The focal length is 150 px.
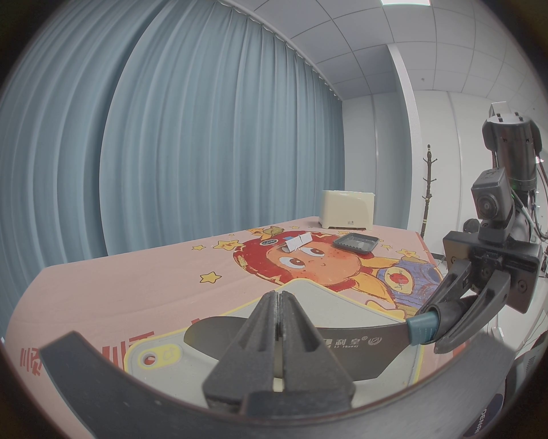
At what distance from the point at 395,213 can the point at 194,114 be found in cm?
311.4

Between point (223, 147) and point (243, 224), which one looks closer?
point (223, 147)

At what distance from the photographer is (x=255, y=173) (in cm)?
119.8

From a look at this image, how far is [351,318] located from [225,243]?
35.3 centimetres

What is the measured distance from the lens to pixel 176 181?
764 millimetres

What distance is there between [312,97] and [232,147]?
1613 mm

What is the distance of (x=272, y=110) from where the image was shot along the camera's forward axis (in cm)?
122.8

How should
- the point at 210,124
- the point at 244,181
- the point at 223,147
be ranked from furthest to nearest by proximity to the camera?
the point at 244,181, the point at 223,147, the point at 210,124

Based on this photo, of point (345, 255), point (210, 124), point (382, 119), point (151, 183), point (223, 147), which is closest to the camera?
point (345, 255)

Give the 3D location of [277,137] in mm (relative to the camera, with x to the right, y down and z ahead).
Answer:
(35, -781, 1318)

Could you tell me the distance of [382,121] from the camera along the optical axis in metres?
2.07

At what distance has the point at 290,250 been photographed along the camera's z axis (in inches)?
13.90

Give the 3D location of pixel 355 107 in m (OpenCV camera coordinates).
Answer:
(1.662, -2.258, 2.321)

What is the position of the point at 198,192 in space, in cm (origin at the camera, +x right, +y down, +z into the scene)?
(-48.9, -17.3, 89.4)

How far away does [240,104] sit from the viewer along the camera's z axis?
38.53 inches

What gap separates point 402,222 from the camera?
83.61 inches

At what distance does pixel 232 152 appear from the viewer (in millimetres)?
1004

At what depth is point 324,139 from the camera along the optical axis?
2.00 metres

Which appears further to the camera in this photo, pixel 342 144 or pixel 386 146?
pixel 342 144

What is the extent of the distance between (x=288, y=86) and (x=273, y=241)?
71.08 inches

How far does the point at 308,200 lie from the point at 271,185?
678 mm

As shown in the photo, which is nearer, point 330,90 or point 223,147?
point 223,147

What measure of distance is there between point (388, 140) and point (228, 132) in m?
2.78
